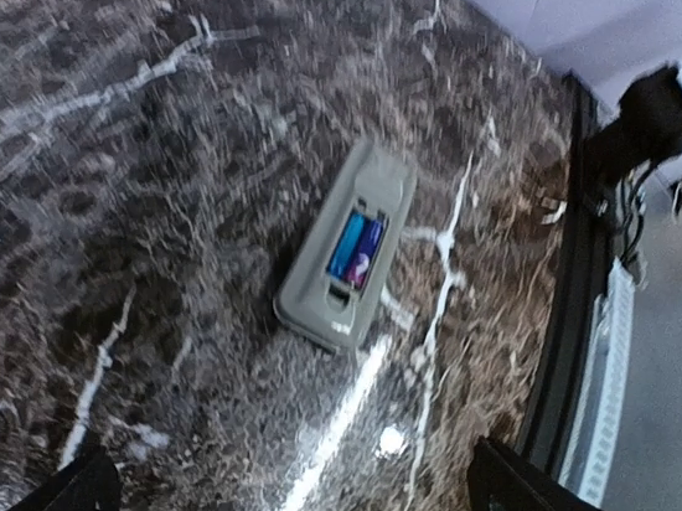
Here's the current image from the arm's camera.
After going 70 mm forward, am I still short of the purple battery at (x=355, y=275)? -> yes
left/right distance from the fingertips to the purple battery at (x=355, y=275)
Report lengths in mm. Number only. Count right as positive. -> 32
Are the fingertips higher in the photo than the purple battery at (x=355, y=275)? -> no
